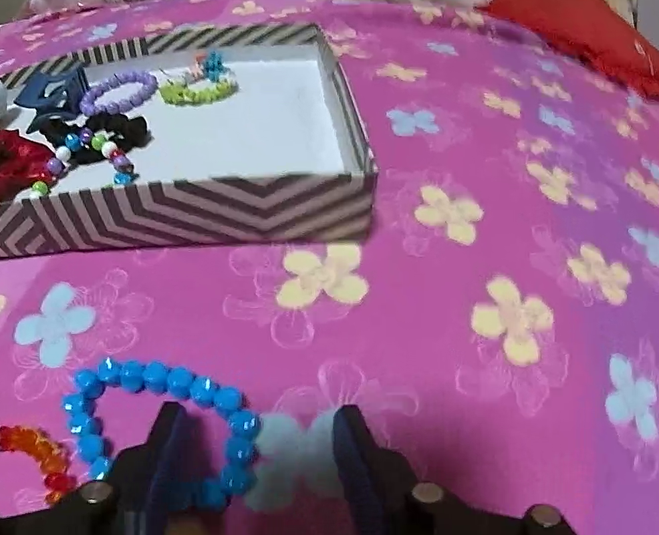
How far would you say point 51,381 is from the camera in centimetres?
12.5

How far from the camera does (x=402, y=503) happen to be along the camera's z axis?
7.2 centimetres

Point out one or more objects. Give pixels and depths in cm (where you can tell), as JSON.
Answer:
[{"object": "chevron-patterned tray", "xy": [114, 225], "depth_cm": 15.6}, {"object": "blue bead bracelet", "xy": [242, 451]}]

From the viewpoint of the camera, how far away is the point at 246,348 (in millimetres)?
143

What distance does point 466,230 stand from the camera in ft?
0.633

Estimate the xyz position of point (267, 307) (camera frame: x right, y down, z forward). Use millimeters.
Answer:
(-24, 15, 155)

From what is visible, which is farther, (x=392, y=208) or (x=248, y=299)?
(x=392, y=208)

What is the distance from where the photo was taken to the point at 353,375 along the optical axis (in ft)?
0.457

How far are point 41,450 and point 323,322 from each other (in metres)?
0.114

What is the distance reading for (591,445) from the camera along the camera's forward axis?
0.408ft

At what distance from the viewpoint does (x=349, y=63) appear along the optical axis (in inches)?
12.93

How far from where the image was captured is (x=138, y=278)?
0.161m

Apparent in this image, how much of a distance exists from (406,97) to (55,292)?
264 mm

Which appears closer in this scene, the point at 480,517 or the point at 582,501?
the point at 480,517

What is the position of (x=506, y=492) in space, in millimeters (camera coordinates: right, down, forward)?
(63, 72, 113)

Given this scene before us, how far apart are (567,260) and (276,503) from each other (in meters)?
0.177

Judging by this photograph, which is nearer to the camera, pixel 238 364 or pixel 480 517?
pixel 480 517
